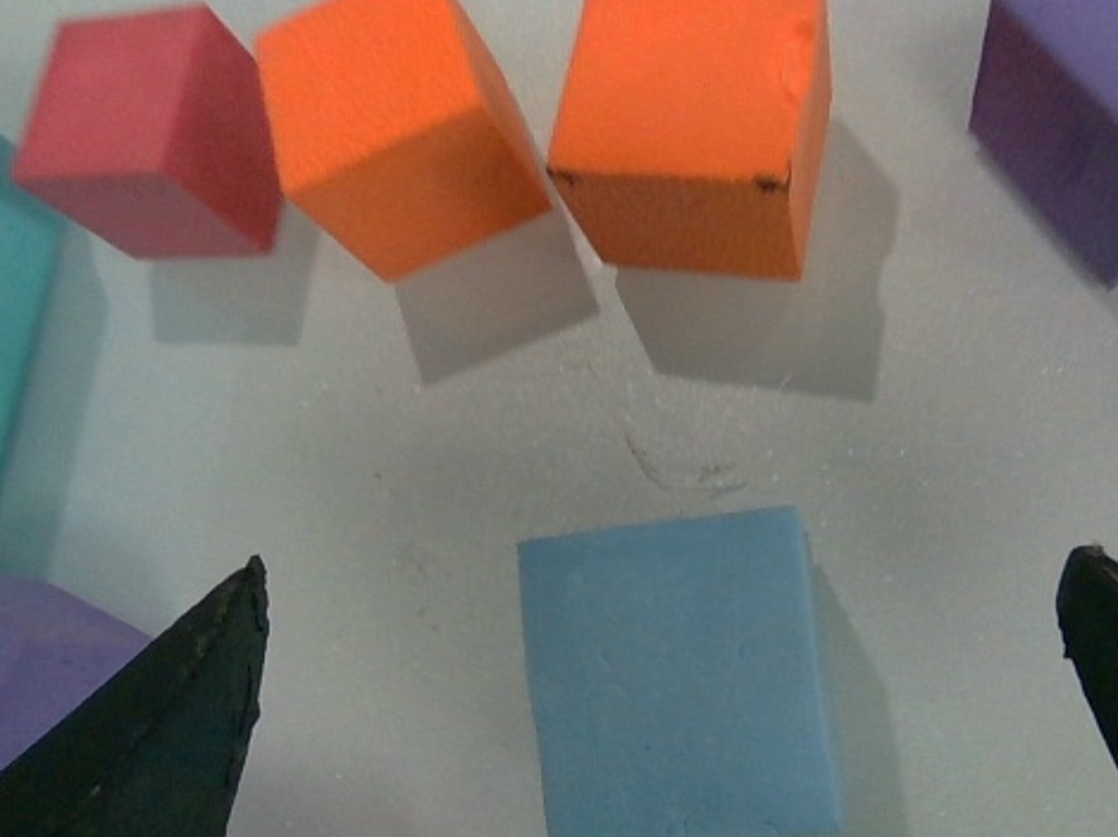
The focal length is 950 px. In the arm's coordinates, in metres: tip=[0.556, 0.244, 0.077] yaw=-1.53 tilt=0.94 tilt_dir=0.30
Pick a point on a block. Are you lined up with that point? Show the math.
Block: at (668, 630)
Where the gripper would land if lowered straight down: (738, 652)
Gap right in the picture ~ -0.013 m
Gap up in the picture ~ 0.005 m
Picture right, in the arm's axes = (cos(yaw), sin(yaw)) = (cos(-1.53), sin(-1.53)) = (0.041, -0.999)
Picture up, in the arm's axes = (-sin(yaw), cos(yaw)) = (0.999, 0.041)
Move = gap right * picture right + gap up * picture up = -0.013 * (0.041, -0.999) + 0.005 * (0.999, 0.041) = (0.004, 0.013) m
Target = tip + move = (0.556, 0.244) + (0.004, 0.013) = (0.560, 0.257) m
Length of the move = sqrt(0.004**2 + 0.013**2) = 0.014 m
Lined up (within 0.02 m)? 0.014 < 0.02, so yes
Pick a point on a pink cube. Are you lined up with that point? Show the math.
Pink cube: at (148, 146)
Where the gripper would land if lowered straight down: (738, 652)
Gap right in the picture ~ -0.167 m
Gap up in the picture ~ 0.148 m
Picture right, in the arm's axes = (cos(yaw), sin(yaw)) = (cos(-1.53), sin(-1.53)) = (0.041, -0.999)
Picture up, in the arm's axes = (-sin(yaw), cos(yaw)) = (0.999, 0.041)
Move = gap right * picture right + gap up * picture up = -0.167 * (0.041, -0.999) + 0.148 * (0.999, 0.041) = (0.141, 0.173) m
Target = tip + move = (0.556, 0.244) + (0.141, 0.173) = (0.697, 0.417) m
Length of the move = sqrt(0.141**2 + 0.173**2) = 0.223 m
Lined up (within 0.02 m)? 0.223 >= 0.02, so no
